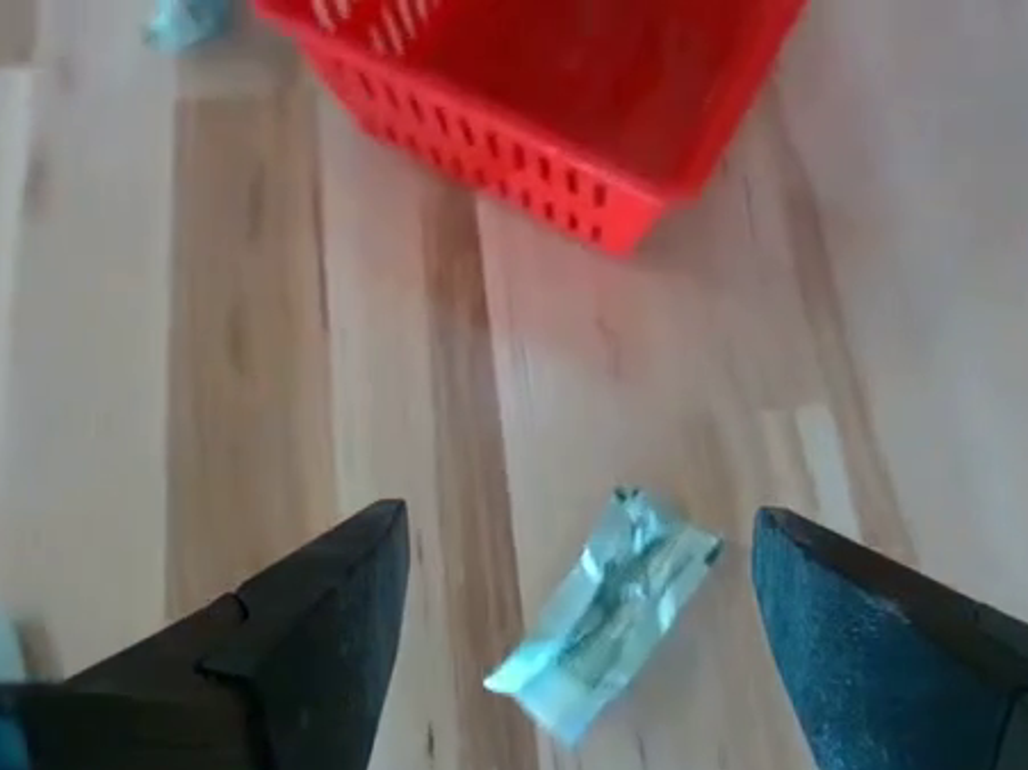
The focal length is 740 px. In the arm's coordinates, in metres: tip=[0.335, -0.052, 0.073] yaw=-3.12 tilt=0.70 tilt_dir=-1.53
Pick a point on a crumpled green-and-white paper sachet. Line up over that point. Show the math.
Crumpled green-and-white paper sachet: at (605, 613)
Going straight down, the gripper lands at: (575, 599)
Offset right in the image ~ 0.008 m
Offset up in the image ~ -0.003 m
Image right, in the arm's axes = (cos(yaw), sin(yaw)) = (cos(-3.12), sin(-3.12)) = (-1.000, -0.022)
Image up, in the arm's axes = (-sin(yaw), cos(yaw)) = (0.022, -1.000)
Move = offset right * image right + offset up * image up = 0.008 * (-1.000, -0.022) + (-0.003) * (0.022, -1.000) = (-0.008, 0.003) m
Goal = tip + move = (0.335, -0.052) + (-0.008, 0.003) = (0.327, -0.049) m
Length of the move = sqrt((-0.008)**2 + 0.003**2) = 0.009 m
Already lined up (within 0.02 m)? 0.009 < 0.02, so yes
